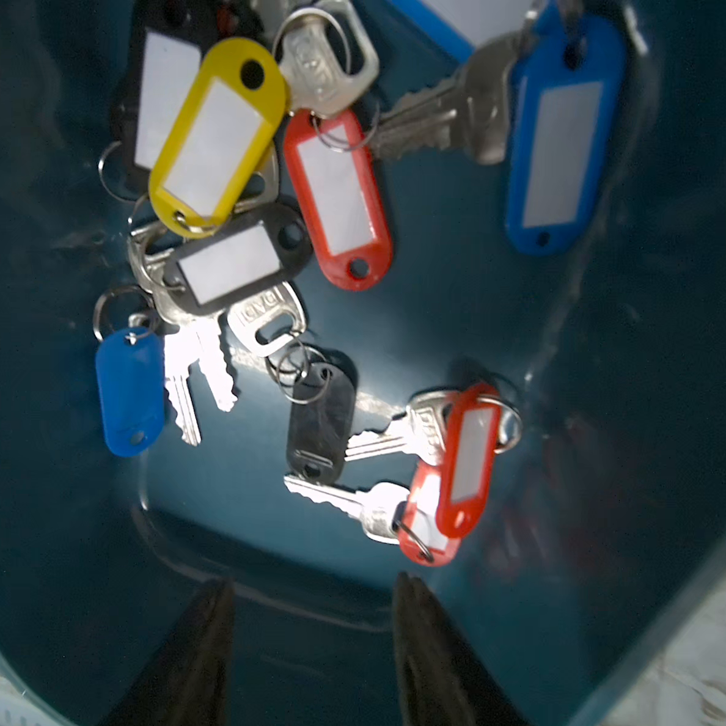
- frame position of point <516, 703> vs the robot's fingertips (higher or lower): Lower
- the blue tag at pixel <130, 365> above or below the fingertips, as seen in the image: Above
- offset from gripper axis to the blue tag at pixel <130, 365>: Left by 63 millimetres, then up by 27 millimetres
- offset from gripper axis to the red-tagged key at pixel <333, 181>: Right by 4 millimetres, then up by 79 millimetres
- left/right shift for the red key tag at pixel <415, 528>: Right by 36 millimetres
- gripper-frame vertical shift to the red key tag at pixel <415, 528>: Down by 30 millimetres
